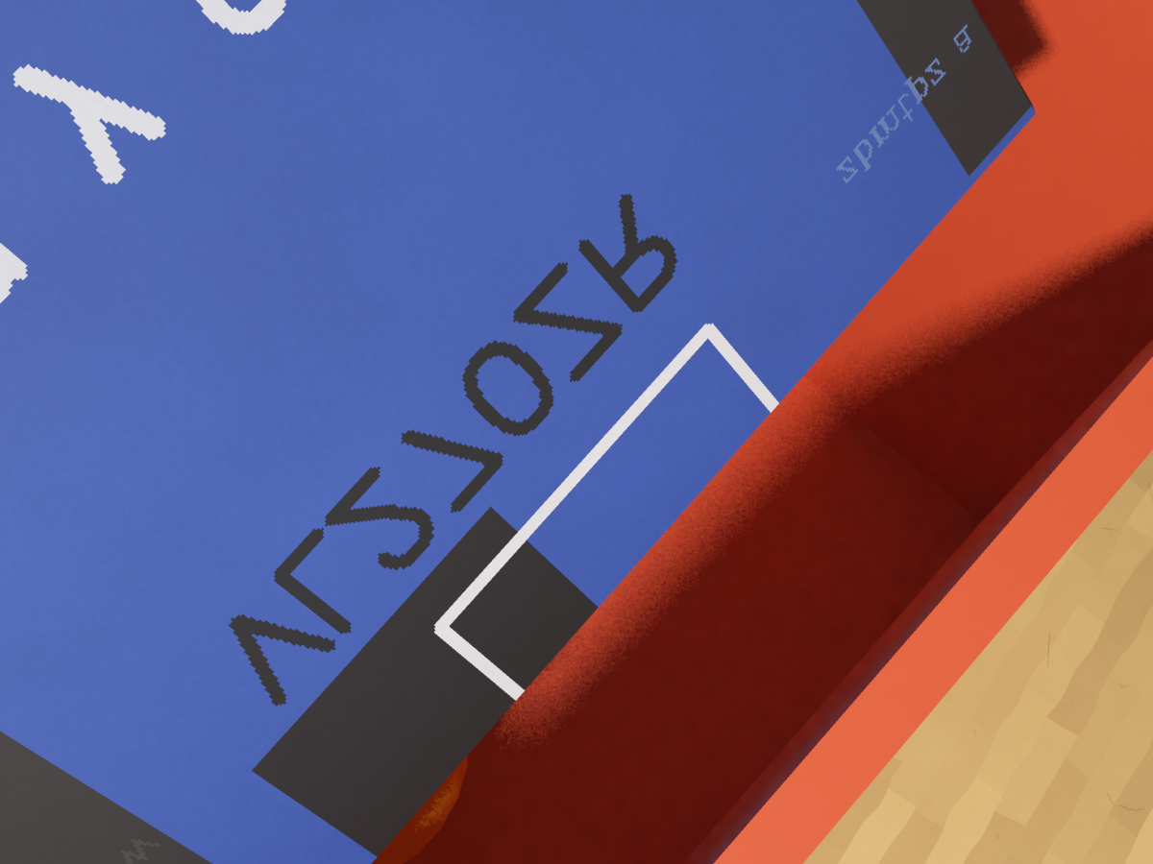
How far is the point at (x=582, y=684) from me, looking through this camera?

410 millimeters

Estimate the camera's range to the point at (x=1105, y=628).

420 millimeters

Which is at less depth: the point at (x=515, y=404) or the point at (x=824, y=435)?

the point at (x=515, y=404)

